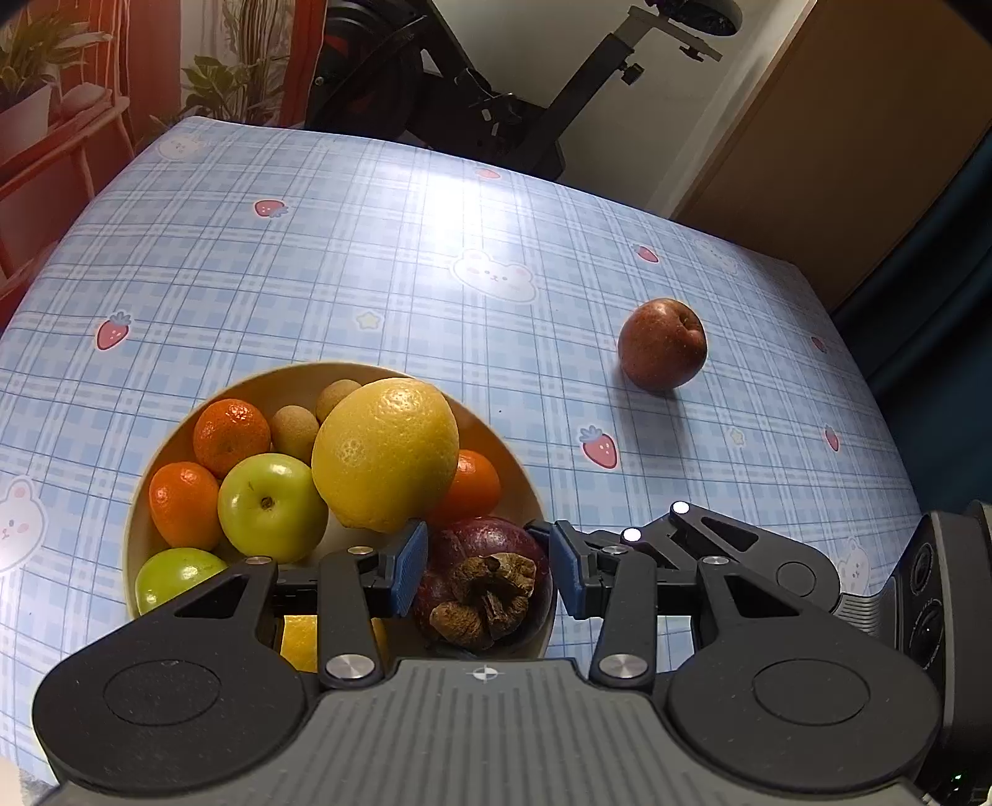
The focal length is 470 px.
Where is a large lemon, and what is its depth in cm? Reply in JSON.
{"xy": [384, 463], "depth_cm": 16.2}
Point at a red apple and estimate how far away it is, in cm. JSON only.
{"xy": [663, 340], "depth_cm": 27.7}
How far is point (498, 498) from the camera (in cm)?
21.6
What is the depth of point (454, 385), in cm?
27.5
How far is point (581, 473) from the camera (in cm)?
27.0
